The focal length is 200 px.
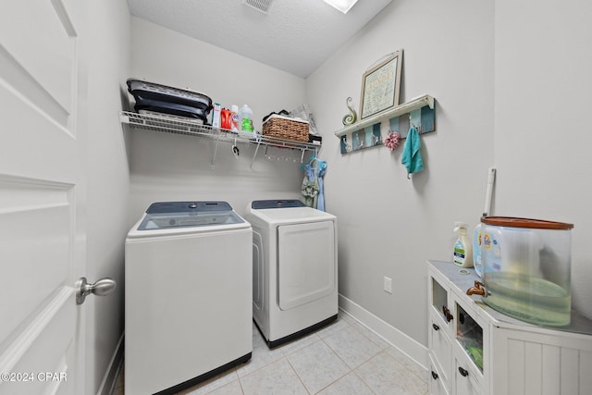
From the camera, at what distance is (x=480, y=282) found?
90cm

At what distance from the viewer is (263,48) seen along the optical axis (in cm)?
209

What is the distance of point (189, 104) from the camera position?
1583 mm

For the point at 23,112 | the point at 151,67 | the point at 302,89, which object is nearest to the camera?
the point at 23,112

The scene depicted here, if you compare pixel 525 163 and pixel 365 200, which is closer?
pixel 525 163

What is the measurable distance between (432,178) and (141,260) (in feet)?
6.04

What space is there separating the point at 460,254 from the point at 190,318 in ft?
5.32

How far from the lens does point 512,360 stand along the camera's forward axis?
650 mm

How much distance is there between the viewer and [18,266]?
1.08ft

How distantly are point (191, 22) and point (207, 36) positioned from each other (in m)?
0.18

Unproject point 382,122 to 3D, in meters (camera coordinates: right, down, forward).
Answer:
(0.71, -0.62, 1.67)

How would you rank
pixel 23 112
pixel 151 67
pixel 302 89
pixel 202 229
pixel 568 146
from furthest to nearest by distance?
pixel 302 89 > pixel 151 67 > pixel 202 229 > pixel 568 146 > pixel 23 112

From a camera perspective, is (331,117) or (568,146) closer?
(568,146)

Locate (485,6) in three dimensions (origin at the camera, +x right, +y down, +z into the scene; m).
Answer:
(1.05, -1.06, 1.12)

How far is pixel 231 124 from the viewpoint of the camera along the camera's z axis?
1.84 m

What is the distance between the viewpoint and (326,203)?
2.31m

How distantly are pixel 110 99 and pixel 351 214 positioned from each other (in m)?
1.98

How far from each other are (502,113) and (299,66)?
205cm

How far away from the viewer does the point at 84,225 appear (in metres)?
0.63

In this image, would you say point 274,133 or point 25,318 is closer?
point 25,318

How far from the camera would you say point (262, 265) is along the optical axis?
165 centimetres

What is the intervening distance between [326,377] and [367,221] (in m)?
1.17

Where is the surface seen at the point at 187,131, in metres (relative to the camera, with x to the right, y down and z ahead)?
(-0.97, -0.59, 1.81)
